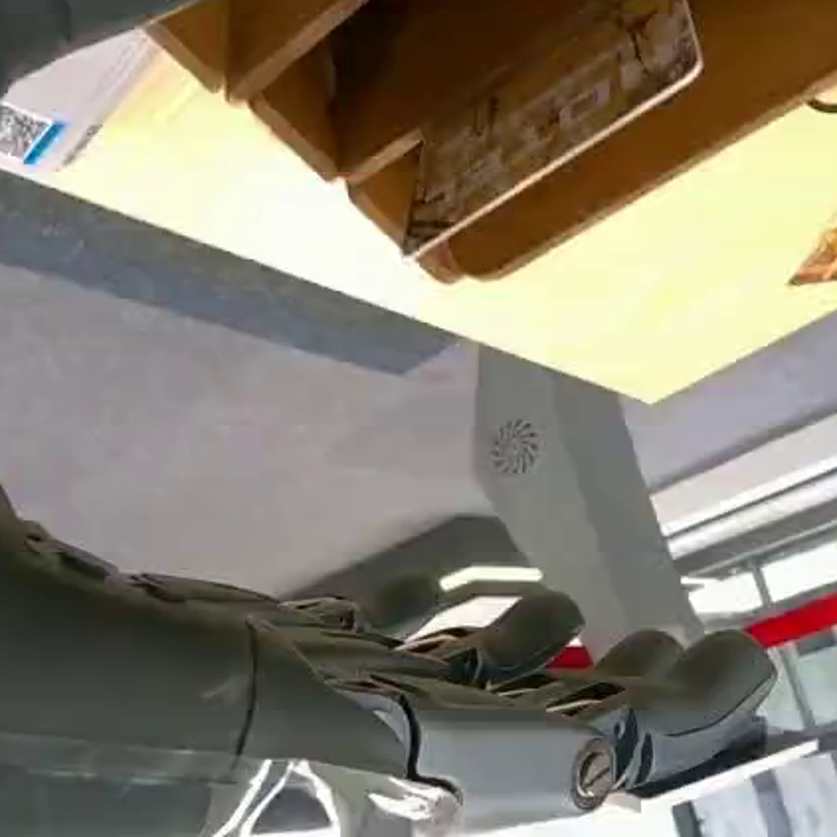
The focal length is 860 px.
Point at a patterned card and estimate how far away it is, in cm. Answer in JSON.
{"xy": [553, 92], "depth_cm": 14.2}
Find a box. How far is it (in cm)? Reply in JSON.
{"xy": [285, 24], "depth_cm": 15.7}
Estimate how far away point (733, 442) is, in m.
2.72
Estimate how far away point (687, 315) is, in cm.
52.8
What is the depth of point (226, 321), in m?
1.73
